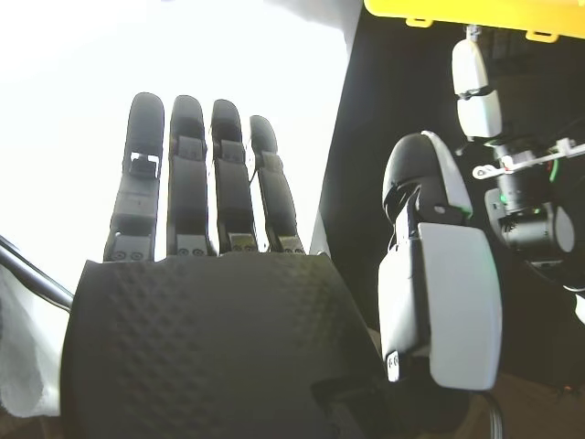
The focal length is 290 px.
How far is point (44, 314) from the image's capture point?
39.9cm

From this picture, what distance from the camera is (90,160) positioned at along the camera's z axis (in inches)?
14.52

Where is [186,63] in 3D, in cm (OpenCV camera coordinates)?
(-14.9, -22.4, 38.6)

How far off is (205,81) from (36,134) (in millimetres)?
220

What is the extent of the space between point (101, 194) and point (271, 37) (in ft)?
1.12

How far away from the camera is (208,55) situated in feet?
1.31

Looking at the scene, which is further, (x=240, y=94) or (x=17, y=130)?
(x=240, y=94)

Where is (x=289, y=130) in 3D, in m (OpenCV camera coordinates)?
(-0.011, -0.183, 0.543)

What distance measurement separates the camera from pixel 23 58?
0.28 metres

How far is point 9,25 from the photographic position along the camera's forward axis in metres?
0.27

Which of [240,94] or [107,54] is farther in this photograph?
[240,94]

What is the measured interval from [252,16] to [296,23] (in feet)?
0.26

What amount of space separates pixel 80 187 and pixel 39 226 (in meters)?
0.07

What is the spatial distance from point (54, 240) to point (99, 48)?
0.838ft

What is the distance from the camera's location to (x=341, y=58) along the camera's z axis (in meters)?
0.53

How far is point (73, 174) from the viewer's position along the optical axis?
363mm

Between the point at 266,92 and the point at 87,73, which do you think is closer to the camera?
the point at 87,73

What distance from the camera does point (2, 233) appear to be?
339 mm

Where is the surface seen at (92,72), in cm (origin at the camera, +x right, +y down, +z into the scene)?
(-23.8, -18.2, 32.7)

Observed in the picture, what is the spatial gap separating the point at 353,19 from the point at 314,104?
16.0 centimetres

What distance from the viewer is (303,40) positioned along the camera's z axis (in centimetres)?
47.2
